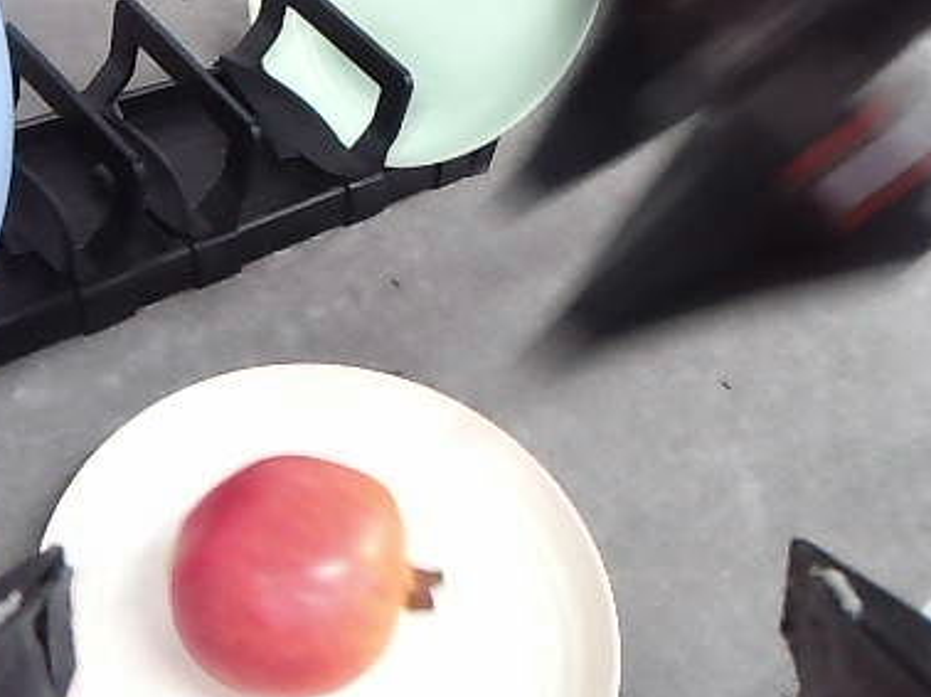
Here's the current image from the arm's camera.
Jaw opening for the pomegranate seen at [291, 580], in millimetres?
80 mm
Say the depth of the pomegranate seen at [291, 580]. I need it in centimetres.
34.5 cm
